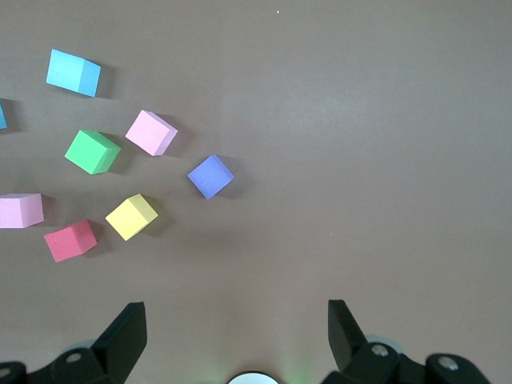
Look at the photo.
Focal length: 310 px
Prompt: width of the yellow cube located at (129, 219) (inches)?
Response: Roughly 3.0 in

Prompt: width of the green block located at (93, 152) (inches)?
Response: Roughly 3.1 in

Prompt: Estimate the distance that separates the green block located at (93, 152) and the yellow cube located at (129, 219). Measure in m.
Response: Roughly 0.141 m

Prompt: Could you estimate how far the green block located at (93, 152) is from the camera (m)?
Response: Roughly 0.570 m

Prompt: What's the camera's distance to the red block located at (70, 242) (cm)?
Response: Roughly 59.8 cm

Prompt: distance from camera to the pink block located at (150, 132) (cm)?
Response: Roughly 56.7 cm

